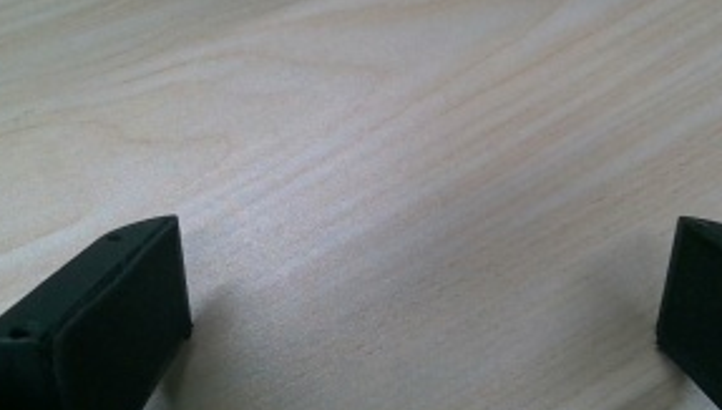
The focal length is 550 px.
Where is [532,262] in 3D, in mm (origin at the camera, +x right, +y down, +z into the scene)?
(33, 11, 104)

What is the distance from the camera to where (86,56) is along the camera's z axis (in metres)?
0.133

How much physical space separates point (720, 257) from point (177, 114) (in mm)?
107

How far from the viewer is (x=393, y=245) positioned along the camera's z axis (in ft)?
0.351

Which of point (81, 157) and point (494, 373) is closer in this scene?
point (494, 373)

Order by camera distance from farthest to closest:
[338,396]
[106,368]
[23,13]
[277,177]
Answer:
[23,13]
[277,177]
[338,396]
[106,368]

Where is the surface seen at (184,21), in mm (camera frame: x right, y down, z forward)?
(-44, -46, 137)

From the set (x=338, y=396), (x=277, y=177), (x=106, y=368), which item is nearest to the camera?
(x=106, y=368)

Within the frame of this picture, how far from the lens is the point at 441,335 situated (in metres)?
0.098

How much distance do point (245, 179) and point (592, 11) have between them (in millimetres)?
95

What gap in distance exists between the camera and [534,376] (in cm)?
9.4

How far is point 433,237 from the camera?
0.353 ft

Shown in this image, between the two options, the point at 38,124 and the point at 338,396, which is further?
the point at 38,124

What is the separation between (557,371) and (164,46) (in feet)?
0.371

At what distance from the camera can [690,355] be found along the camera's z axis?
3.23 inches

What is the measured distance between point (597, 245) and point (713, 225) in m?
0.026

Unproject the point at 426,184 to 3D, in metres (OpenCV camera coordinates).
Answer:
(0.014, -0.004, 0.113)

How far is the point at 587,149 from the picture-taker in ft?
0.382

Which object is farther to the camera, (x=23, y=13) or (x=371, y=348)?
(x=23, y=13)

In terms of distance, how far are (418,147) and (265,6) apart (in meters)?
0.057

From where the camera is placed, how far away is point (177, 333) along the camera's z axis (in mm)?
90

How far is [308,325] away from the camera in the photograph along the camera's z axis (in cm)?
10.0
